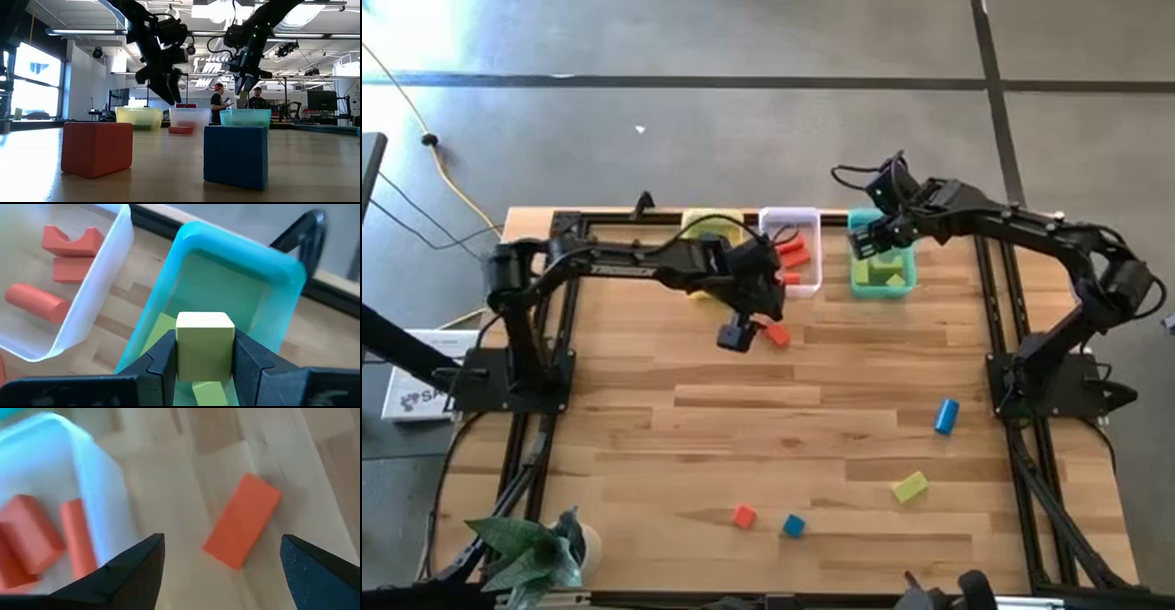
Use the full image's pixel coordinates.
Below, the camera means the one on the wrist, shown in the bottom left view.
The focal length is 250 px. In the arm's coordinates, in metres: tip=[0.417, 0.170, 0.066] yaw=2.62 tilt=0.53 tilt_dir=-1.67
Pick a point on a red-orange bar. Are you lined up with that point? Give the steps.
Red-orange bar: pixel (242, 521)
Where the gripper would land: (242, 543)
Offset right in the image ≈ 0.001 m
Offset up in the image ≈ 0.014 m
Image right, in the arm's axes = (cos(yaw), sin(yaw)) = (cos(2.62), sin(2.62)) = (-0.867, 0.498)
Image up, in the arm's axes = (-sin(yaw), cos(yaw)) = (-0.498, -0.867)
Move = offset right × image right + offset up × image up = 0.001 × (-0.867, 0.498) + 0.014 × (-0.498, -0.867) = (-0.008, -0.012) m
New position = tip + move = (0.417, 0.170) + (-0.008, -0.012) = (0.409, 0.158) m
Distance to move = √((-0.008)² + (-0.012)²) = 0.014 m
Lined up (within 0.02 m)? 0.014 < 0.02, so yes
